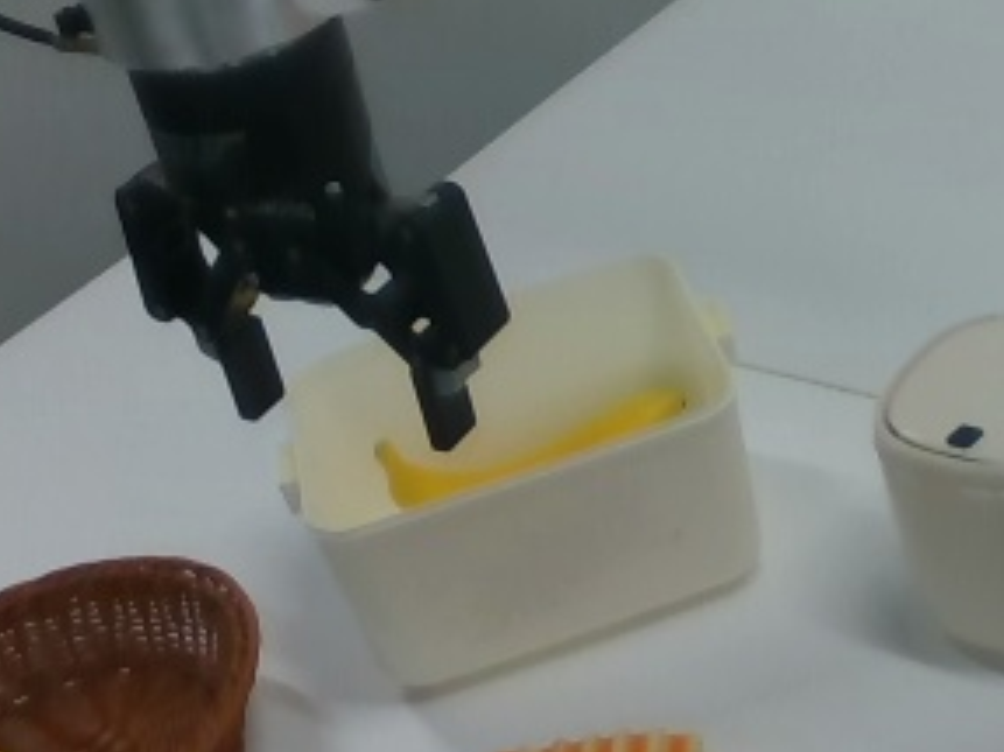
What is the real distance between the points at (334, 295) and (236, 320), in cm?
7.8
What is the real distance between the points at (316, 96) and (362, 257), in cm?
6.3
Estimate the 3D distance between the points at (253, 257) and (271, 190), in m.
0.06
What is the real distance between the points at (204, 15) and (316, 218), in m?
0.09
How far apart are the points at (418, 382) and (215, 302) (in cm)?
8.5
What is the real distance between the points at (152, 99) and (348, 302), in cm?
9.8
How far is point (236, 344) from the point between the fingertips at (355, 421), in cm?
5.4
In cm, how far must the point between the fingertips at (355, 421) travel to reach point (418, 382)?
5.7
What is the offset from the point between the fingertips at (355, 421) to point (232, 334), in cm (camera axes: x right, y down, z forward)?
-4.7, -3.3, -0.1
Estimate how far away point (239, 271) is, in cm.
76.5
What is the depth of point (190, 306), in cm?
80.9
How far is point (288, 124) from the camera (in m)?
0.71
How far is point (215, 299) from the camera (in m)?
0.78
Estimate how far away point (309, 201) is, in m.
0.74
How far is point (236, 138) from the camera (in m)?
0.71
